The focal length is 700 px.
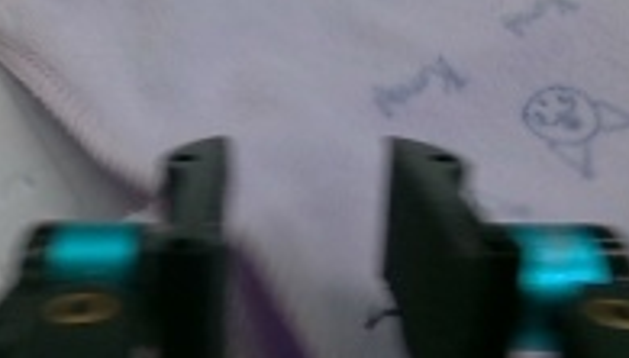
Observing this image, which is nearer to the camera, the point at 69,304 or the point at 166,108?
the point at 69,304

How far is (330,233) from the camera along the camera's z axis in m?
0.123

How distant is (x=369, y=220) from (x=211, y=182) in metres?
0.050

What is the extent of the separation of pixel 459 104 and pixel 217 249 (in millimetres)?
111

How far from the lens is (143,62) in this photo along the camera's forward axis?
16.4 centimetres

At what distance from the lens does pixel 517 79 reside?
7.20 inches

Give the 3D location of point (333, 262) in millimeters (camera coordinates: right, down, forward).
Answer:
(3, 14, 116)

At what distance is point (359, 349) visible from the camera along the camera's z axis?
10.4cm

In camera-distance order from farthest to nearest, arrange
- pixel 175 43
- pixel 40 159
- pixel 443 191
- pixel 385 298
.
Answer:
pixel 175 43, pixel 40 159, pixel 385 298, pixel 443 191

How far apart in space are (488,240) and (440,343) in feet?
0.048

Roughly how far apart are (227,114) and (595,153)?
0.088m

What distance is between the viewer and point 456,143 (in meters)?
0.165

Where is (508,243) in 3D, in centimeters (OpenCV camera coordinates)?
(2.1, 0.7, 7.9)

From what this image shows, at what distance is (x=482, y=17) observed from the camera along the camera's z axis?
0.199 meters

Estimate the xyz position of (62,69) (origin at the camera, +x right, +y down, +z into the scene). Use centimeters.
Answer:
(-5.8, -2.5, 15.5)

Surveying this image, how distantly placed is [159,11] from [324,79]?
0.153 feet

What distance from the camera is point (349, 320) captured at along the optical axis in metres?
0.107

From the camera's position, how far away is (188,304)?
0.245 feet

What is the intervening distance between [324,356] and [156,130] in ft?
0.222

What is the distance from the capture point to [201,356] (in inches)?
2.99

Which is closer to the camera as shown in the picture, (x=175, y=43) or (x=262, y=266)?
(x=262, y=266)

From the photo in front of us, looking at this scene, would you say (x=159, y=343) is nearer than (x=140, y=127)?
Yes

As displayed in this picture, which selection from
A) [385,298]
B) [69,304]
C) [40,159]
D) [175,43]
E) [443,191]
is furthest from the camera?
[175,43]
